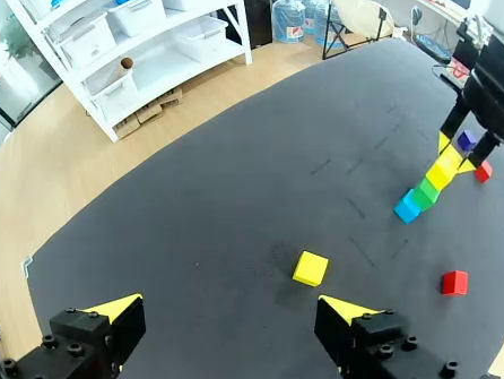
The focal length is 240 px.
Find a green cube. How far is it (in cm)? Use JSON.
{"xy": [425, 195], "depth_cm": 22.2}
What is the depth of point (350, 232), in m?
0.279
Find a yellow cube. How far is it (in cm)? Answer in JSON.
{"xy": [312, 266], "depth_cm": 24.5}
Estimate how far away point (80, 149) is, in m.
1.467
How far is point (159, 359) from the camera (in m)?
0.253
